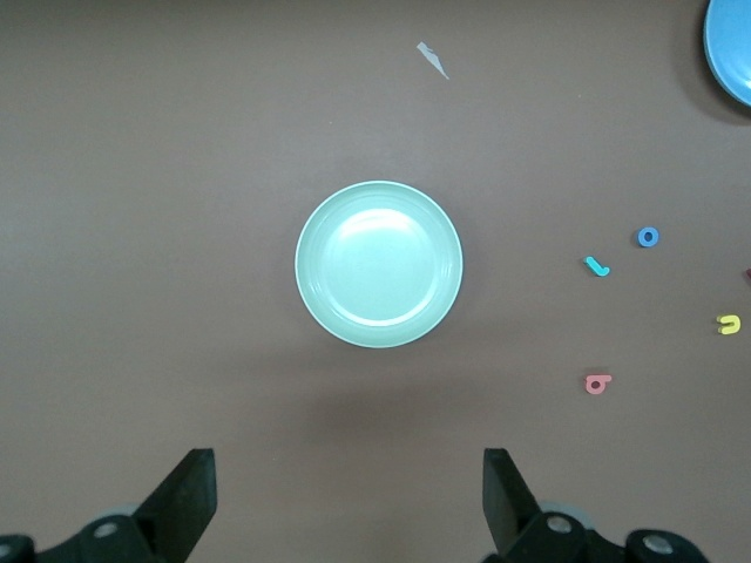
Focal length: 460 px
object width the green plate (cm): 19.5
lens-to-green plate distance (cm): 55.4
